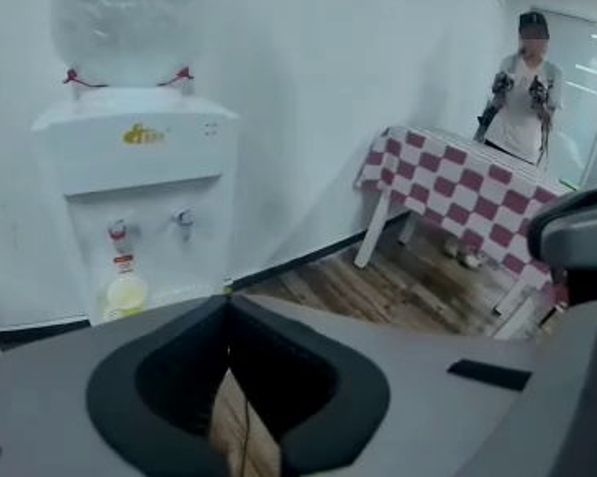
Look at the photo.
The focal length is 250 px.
point (330, 110) distance from viewpoint: 797 millimeters
camera range to point (340, 200): 1146 millimeters
depth reading for point (420, 94): 1122 millimeters
